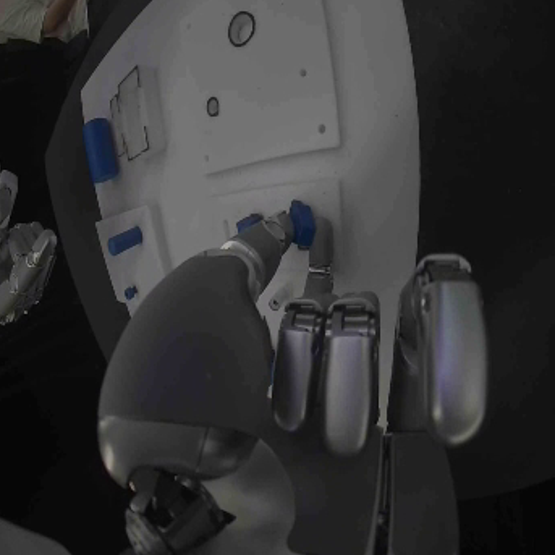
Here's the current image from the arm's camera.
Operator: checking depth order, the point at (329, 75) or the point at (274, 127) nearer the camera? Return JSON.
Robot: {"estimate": "point at (329, 75)"}
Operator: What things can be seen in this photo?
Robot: Robot hands, blue pegs, white boards, a white table
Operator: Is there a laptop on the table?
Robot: No
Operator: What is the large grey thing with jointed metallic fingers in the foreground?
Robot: It is a robotic hand.
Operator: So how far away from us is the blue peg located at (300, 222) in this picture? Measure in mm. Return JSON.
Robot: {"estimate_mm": 133}
